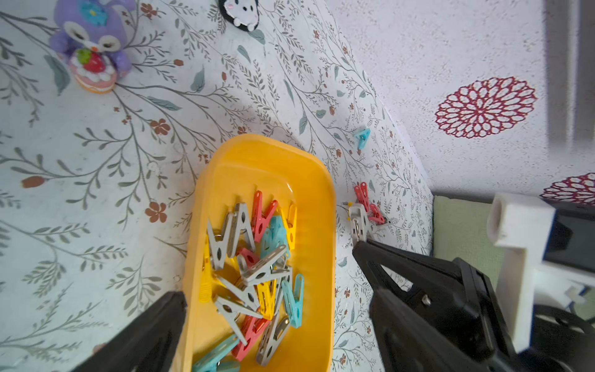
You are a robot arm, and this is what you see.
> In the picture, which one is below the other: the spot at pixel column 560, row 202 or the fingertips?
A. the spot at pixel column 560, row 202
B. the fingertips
B.
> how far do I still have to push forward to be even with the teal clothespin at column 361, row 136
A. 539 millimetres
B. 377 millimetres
B.
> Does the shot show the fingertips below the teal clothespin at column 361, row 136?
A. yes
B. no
A.
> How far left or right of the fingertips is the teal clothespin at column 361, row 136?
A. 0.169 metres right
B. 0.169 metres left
A.
